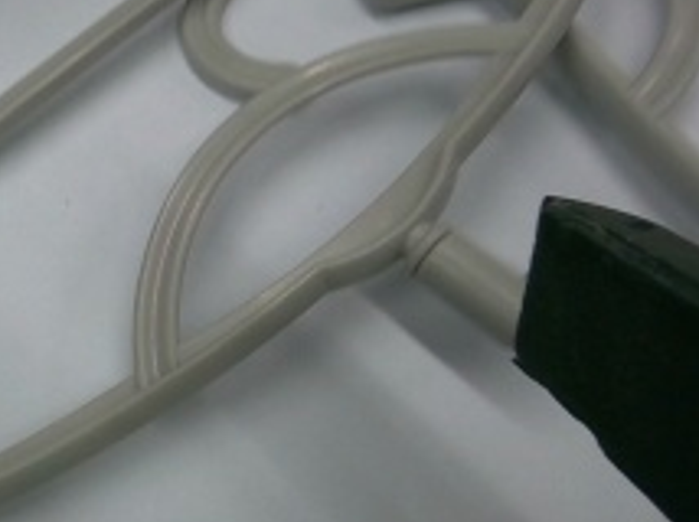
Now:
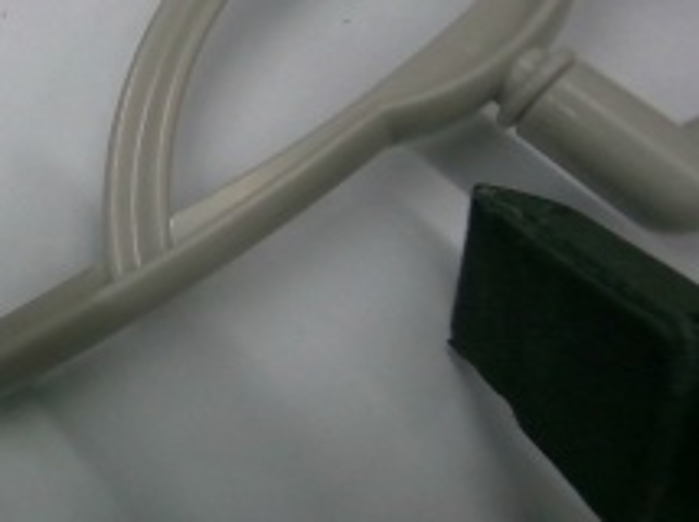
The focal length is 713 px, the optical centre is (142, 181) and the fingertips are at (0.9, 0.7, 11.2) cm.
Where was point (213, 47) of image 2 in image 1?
[211, 221]
